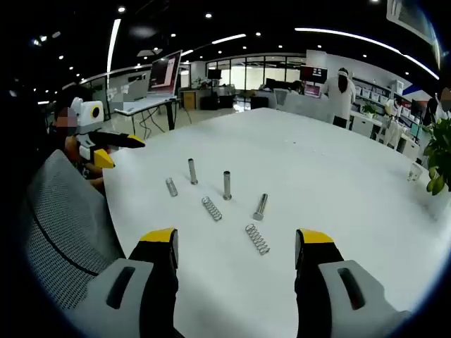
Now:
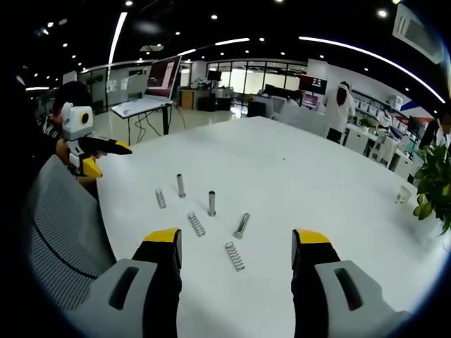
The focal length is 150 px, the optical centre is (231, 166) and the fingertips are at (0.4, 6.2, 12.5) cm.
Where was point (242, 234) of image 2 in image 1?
[263, 215]
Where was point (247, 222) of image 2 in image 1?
[266, 203]
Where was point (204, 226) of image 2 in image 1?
[220, 210]
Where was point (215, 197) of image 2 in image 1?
[230, 179]
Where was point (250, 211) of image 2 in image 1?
[267, 192]
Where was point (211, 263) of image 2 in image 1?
[231, 248]
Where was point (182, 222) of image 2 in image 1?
[196, 208]
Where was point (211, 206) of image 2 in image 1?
[226, 190]
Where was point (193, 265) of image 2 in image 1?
[210, 252]
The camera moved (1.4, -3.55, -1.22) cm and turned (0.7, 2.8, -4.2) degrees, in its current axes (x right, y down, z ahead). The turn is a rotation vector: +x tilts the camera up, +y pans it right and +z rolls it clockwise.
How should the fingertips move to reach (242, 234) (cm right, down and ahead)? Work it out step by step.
Same point in image 1: (263, 215)
Lens distortion: too large to triangulate
Estimated depth: about 25.6 cm
Right of the camera: about 2.1 cm
Down from the camera: about 12.6 cm
From the fingertips = (right, down, depth) - fingertips = (2.1, 12.6, 25.6) - (0.4, 6.2, 12.5) = (1.7, 6.4, 13.1) cm
Would closing now pinch that exact spot? no
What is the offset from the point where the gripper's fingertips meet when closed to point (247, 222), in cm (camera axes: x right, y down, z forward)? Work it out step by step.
Same point in image 1: (266, 203)
Lens distortion: too large to triangulate
Estimated depth: about 28.5 cm
Right of the camera: about 3.2 cm
Down from the camera: about 11.4 cm
From the fingertips = (right, down, depth) - fingertips = (3.2, 11.4, 28.5) - (0.4, 6.2, 12.5) = (2.8, 5.2, 16.0) cm
Would closing now pinch that exact spot? no
